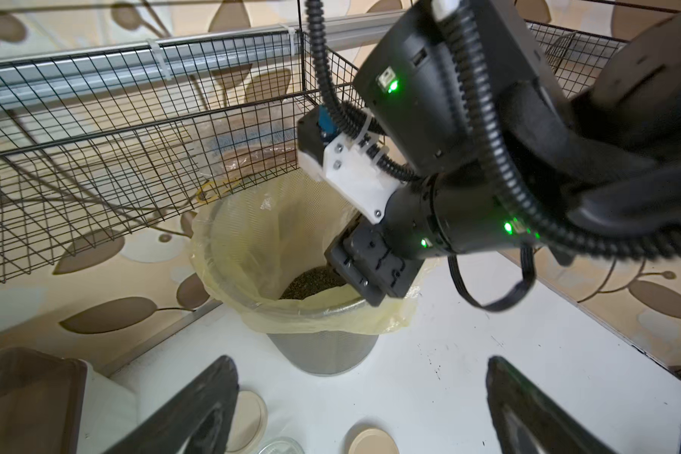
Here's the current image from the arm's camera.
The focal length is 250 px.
In the gripper's own frame, where vertically is the beige lid @ (248, 428) compared with the gripper's line of pointing, in inches? Roughly is fine.

14 down

The beige lid @ (248, 428) sideways from the fingers: how far, in inches? Roughly is fine.

7 to the left

how far forward must the claw go to be level with the beige lid @ (248, 428)
Answer in inches. Roughly is fine. Number only.

6

